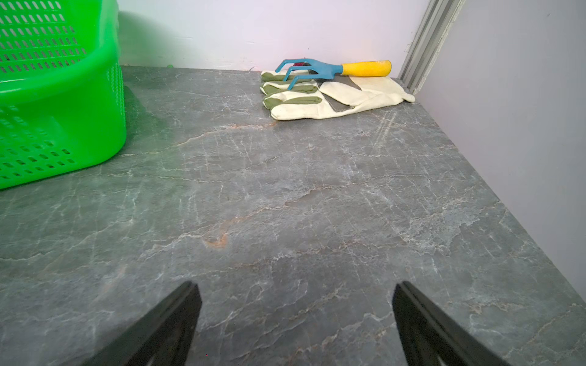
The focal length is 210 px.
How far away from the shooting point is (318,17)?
34.9 cm

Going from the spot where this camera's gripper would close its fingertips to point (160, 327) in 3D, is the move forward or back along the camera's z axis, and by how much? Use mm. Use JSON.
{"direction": "back", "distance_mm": 22}

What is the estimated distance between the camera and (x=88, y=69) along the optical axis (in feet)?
0.500

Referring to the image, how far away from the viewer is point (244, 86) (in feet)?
1.116

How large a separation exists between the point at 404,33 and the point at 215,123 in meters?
0.378

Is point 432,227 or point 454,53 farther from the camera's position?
point 454,53

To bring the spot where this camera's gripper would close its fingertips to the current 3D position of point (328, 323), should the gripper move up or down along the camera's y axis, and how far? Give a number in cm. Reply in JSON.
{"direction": "down", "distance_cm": 4.6}

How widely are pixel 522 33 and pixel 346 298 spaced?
14.77 inches

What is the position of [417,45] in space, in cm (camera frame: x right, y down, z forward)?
(23.9, -24.1, 39.1)

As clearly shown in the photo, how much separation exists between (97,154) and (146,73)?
0.202 metres

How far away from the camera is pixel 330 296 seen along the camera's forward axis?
0.159 metres

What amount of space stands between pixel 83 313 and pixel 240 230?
0.114 m

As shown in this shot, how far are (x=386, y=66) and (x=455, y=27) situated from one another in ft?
0.363

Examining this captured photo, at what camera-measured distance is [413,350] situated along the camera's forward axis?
0.084m

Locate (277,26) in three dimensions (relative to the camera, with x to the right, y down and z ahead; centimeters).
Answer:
(-2.5, -24.5, 35.0)

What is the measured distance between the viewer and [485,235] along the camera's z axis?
205 millimetres

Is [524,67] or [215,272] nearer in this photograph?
[215,272]

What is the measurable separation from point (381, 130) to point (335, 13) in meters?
0.211

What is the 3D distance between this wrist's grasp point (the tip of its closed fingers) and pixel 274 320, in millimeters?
68

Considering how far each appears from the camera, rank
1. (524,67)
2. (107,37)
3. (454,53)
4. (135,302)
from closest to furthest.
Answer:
(135,302)
(107,37)
(524,67)
(454,53)

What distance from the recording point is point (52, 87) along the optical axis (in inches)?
5.47

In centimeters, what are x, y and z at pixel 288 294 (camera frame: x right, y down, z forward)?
(-0.3, 8.2, 15.7)

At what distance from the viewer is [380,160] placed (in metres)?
0.258

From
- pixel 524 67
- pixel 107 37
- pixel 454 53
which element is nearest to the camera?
pixel 107 37

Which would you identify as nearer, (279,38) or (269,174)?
(269,174)

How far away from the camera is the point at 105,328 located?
0.135 meters

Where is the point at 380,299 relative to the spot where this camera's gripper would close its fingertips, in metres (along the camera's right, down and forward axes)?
(0.068, 0.037, 0.065)
